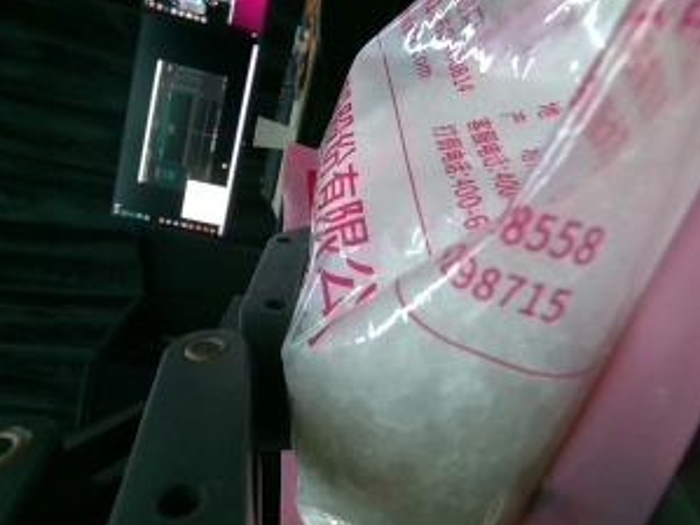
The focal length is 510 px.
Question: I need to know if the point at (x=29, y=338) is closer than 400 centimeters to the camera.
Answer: Yes.

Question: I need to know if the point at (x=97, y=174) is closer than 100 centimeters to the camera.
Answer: No.

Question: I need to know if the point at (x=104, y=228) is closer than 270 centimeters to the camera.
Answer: Yes.

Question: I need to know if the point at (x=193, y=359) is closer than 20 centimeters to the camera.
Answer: Yes.

